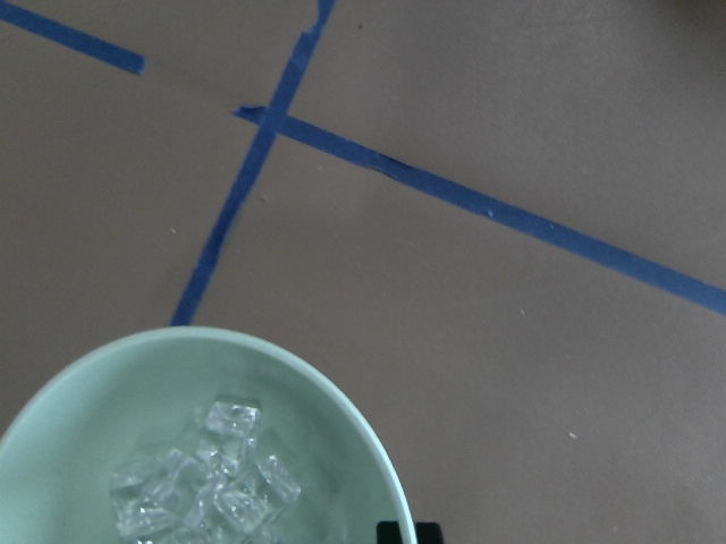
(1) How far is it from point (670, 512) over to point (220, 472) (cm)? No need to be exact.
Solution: 19 cm
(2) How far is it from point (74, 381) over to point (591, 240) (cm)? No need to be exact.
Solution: 21 cm
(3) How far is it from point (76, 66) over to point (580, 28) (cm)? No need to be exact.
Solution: 25 cm
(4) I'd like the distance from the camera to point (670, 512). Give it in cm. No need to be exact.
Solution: 23 cm
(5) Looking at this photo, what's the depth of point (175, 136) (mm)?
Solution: 257 mm
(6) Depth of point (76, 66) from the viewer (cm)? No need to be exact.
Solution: 26 cm
